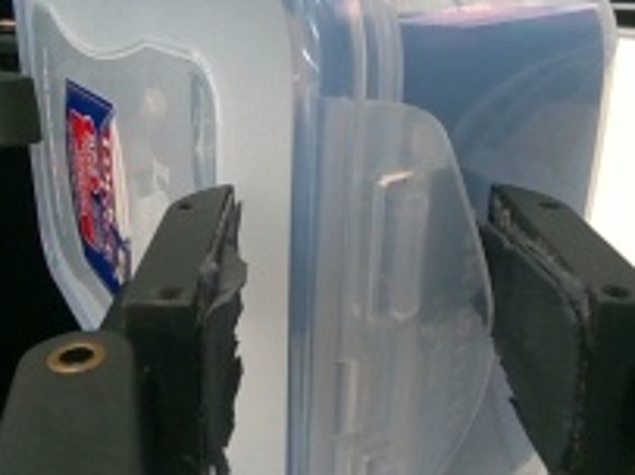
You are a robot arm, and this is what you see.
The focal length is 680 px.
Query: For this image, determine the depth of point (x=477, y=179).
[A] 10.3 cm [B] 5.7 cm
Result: A
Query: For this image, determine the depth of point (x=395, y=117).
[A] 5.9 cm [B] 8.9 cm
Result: B
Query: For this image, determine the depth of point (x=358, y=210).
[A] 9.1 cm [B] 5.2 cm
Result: A
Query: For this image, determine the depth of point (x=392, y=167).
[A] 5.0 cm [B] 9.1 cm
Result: B
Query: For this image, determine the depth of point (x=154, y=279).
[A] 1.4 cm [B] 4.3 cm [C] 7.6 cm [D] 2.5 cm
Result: C
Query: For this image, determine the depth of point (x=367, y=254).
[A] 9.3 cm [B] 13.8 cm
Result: A
